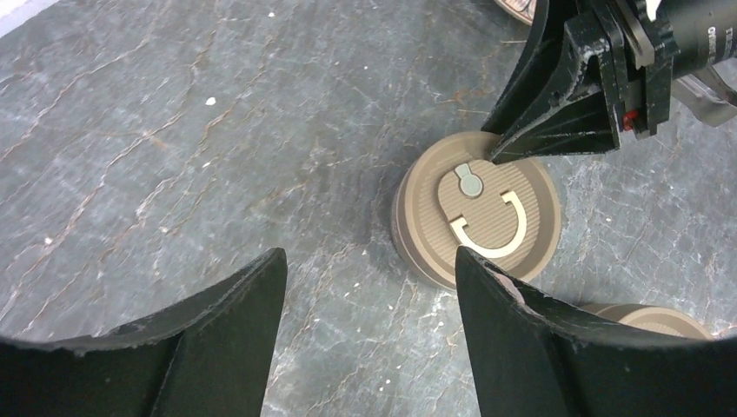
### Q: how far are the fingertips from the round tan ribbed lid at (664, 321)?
24.9 cm

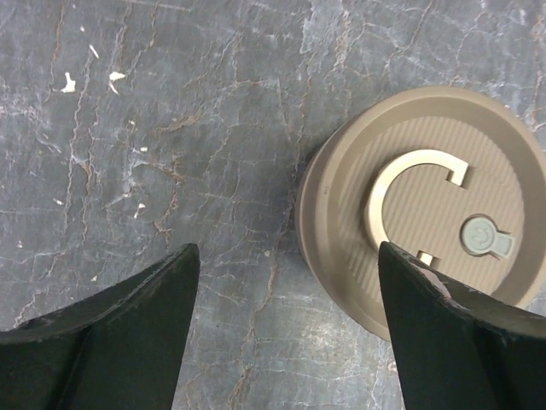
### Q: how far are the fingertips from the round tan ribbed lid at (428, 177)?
6.9 cm

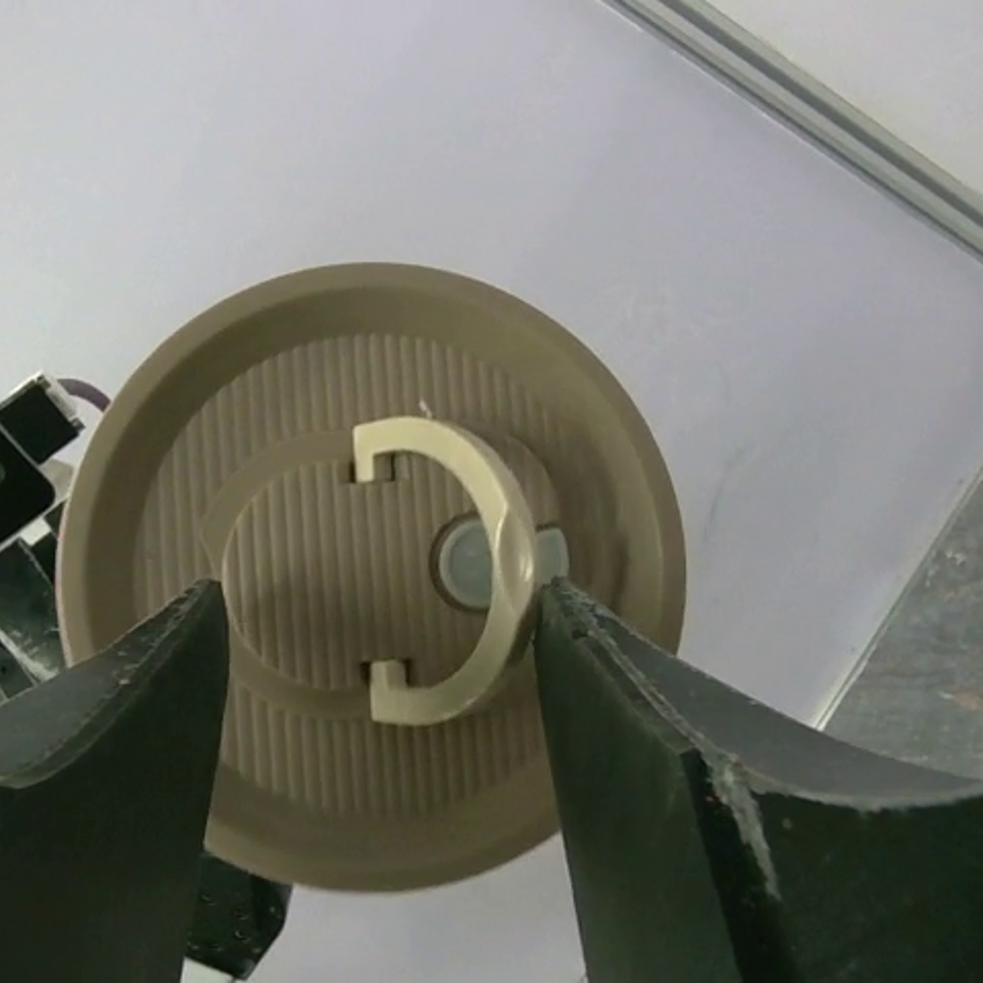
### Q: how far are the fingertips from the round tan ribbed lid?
4.0 cm

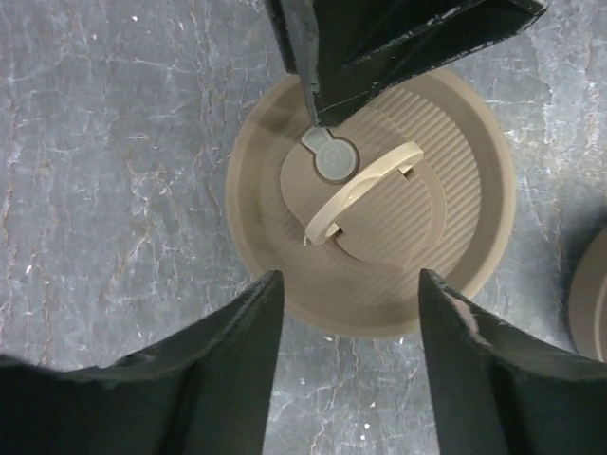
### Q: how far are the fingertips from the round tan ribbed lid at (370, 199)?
3.3 cm

